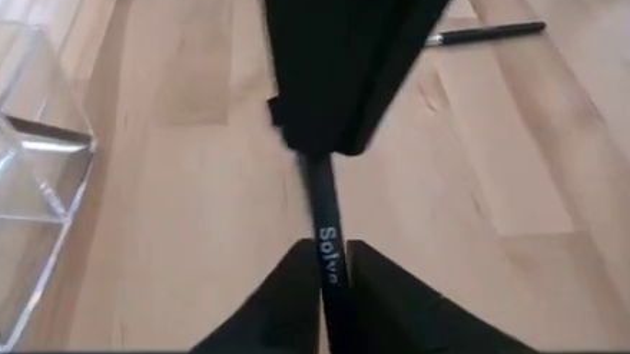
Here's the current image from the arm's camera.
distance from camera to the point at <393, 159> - 0.265 meters
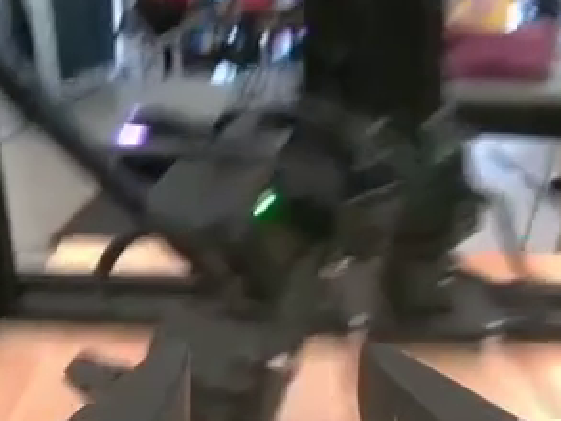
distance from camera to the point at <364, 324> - 0.506 meters
